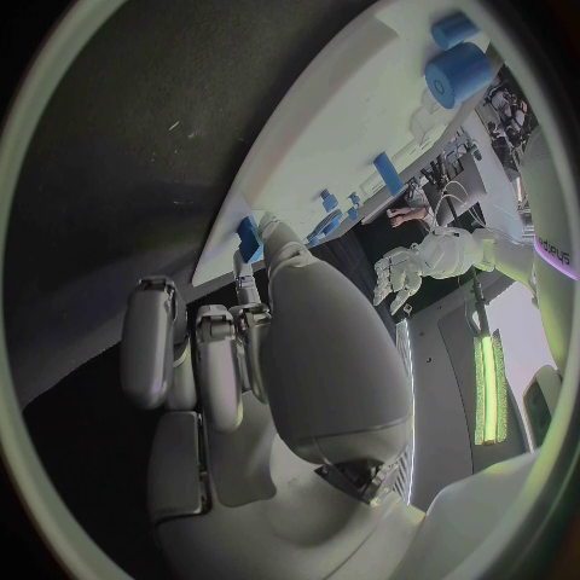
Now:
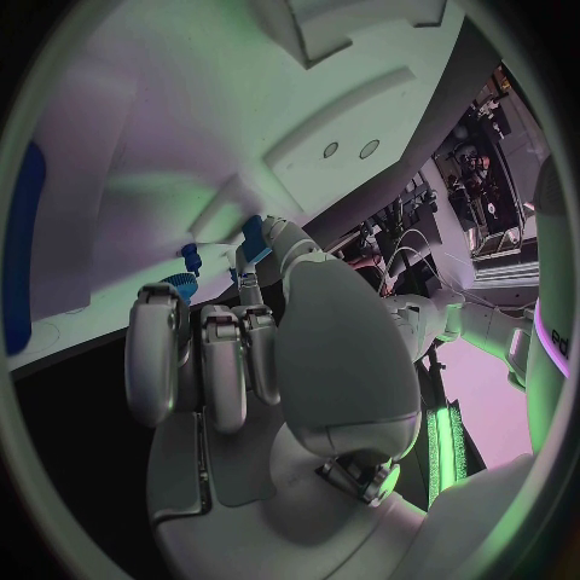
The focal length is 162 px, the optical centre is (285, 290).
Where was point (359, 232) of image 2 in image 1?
[407, 186]
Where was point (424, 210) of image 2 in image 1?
[467, 160]
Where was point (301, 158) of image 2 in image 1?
[396, 161]
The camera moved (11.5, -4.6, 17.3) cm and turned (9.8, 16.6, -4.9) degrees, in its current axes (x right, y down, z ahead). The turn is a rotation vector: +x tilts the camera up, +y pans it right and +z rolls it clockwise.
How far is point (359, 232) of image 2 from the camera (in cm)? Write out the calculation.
Same point in image 1: (407, 186)
Lens distortion: too large to triangulate
Depth ≈ 136.8 cm
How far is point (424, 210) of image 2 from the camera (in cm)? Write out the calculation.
Same point in image 1: (467, 160)
Lens distortion: too large to triangulate
Depth ≈ 99.5 cm
